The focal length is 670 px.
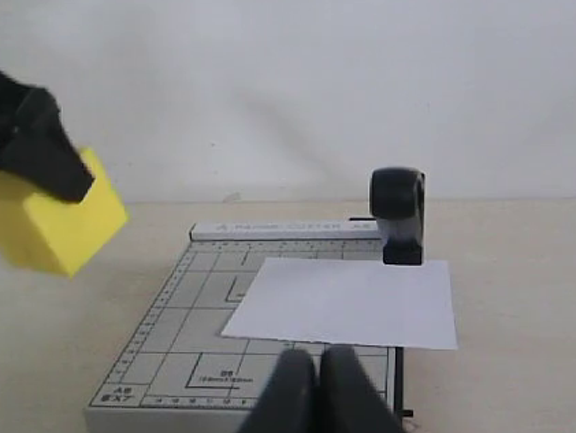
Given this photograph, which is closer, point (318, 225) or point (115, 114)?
point (318, 225)

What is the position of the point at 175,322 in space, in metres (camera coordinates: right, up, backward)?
(-0.076, -0.072, -0.460)

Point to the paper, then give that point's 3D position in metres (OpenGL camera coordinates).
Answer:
[349, 303], at (0.042, -0.059, -0.459)

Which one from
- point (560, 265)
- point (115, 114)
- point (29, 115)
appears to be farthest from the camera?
point (115, 114)

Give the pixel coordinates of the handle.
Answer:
[400, 208]

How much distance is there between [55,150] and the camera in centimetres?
35.9

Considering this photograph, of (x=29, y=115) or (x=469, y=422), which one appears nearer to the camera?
(x=29, y=115)

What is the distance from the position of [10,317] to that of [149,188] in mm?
226

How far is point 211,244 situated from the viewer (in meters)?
0.56

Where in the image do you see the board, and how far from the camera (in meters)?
[178,359], 0.424 meters

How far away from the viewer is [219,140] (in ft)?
2.30

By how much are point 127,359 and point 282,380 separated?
349 millimetres

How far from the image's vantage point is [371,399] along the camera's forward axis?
9.6 cm

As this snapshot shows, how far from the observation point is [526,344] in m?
0.46

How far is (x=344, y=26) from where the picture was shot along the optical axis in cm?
62.5

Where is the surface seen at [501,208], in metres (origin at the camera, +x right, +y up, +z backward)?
(0.208, 0.007, -0.650)

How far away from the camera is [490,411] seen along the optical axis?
405 mm

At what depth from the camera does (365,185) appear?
0.69 meters

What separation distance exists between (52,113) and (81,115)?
378 millimetres

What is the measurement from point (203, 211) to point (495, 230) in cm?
29.9
